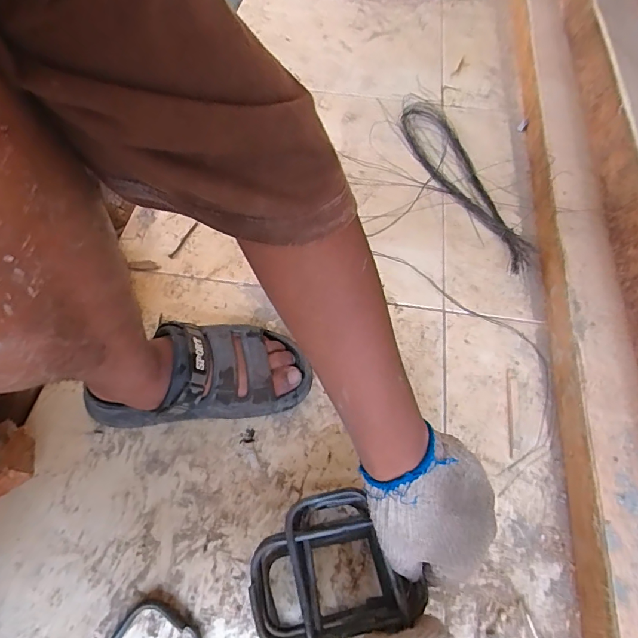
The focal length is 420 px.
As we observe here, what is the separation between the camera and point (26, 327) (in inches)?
7.73

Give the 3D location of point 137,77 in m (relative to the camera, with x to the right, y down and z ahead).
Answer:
(-0.070, -0.092, 0.162)

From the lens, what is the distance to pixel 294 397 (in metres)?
0.507

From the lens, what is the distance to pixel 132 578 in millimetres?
428

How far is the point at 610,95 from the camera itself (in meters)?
0.657

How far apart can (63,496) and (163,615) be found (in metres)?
0.168

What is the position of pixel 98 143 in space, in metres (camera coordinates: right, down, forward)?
(-0.093, -0.074, 0.180)

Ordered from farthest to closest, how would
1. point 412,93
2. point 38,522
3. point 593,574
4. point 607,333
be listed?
point 412,93 → point 607,333 → point 38,522 → point 593,574

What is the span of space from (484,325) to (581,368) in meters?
0.135

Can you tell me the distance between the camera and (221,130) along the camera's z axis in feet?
0.622

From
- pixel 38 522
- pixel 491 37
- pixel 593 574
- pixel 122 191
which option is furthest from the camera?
pixel 491 37

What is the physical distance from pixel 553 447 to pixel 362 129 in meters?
0.595

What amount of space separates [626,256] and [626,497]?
0.285 metres

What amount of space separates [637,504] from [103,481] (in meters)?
0.554

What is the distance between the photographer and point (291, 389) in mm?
506

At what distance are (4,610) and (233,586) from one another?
22.1 cm

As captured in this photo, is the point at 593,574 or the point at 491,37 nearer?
the point at 593,574

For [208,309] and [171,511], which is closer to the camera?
[171,511]

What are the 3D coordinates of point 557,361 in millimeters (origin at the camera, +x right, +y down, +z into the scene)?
(303, 54, 540)

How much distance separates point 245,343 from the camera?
50.4cm

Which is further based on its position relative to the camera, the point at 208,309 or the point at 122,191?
the point at 208,309

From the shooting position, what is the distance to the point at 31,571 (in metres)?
0.430

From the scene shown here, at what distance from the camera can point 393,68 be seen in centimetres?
90.7
